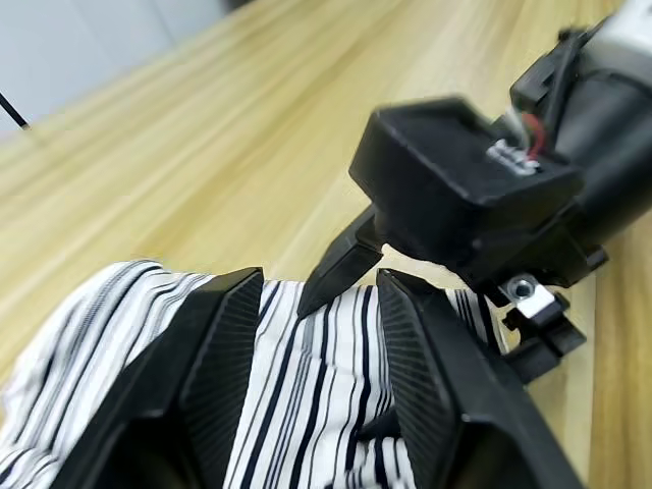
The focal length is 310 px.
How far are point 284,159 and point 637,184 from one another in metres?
0.258

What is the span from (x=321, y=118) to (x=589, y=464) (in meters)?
0.342

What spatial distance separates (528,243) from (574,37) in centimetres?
7.8

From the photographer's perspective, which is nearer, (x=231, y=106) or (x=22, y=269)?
(x=22, y=269)

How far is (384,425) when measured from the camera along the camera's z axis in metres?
0.128

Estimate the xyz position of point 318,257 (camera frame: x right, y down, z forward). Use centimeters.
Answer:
(-0.6, -0.2, 20.4)

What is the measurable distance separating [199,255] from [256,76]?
15.39 inches

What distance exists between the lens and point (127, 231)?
0.271 metres

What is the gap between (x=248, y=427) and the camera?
0.140 metres

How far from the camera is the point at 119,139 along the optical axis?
42.9 cm

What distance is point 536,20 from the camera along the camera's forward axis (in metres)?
0.392

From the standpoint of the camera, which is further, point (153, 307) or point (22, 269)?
point (22, 269)

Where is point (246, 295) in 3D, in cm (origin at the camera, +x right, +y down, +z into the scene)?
(-2.2, 1.0, 8.5)

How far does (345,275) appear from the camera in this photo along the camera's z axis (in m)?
0.165

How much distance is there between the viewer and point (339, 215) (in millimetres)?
228

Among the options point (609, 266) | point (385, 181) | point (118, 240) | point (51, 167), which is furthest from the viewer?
point (51, 167)

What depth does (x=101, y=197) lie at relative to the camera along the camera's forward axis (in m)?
0.323

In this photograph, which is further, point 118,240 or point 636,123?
point 118,240

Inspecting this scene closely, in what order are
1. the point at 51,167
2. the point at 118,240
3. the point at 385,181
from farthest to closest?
the point at 51,167 > the point at 118,240 > the point at 385,181

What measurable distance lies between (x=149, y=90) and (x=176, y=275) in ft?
1.756

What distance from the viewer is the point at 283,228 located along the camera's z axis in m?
0.231

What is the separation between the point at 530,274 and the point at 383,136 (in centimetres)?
7.2

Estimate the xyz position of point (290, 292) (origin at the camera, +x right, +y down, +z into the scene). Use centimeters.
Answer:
(-2.2, 2.0, 18.7)
